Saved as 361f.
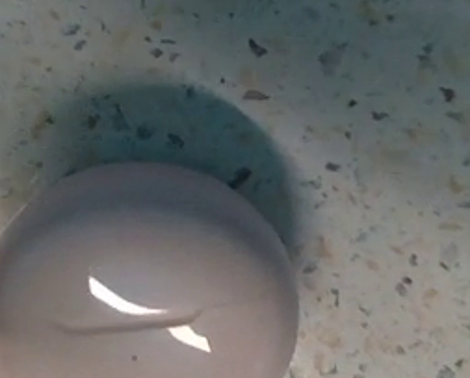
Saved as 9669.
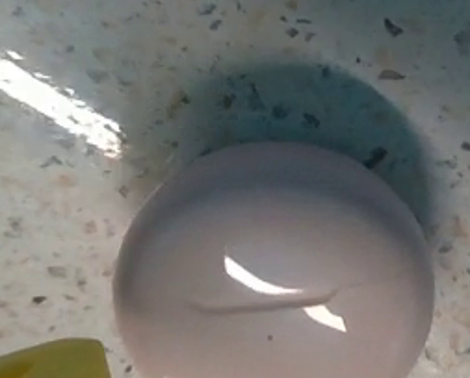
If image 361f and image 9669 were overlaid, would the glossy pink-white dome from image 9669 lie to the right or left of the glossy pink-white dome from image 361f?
right
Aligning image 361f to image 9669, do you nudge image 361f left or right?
right
